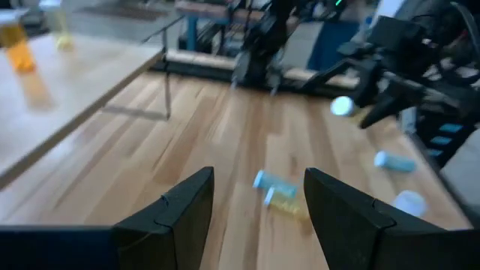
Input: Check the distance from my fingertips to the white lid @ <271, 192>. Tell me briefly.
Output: 24.6 centimeters from the fingertips.
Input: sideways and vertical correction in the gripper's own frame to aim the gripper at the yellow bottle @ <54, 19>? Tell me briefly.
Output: The gripper should go 28.6 centimeters left and 9.7 centimeters up.
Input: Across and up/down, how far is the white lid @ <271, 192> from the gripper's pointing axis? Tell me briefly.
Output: Shift 3.1 centimeters right and 13.7 centimeters down.
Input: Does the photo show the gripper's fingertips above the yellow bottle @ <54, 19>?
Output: No.
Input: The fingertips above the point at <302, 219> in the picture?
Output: Yes.
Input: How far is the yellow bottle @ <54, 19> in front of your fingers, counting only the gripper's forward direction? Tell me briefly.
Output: The yellow bottle @ <54, 19> is 29.3 centimeters ahead.
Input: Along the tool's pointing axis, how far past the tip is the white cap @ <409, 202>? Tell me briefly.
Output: It's 16.1 centimeters.
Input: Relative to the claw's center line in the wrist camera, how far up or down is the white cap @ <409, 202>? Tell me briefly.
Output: Move 12.5 centimeters down.
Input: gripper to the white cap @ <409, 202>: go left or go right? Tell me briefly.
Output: Right, judging by the image.
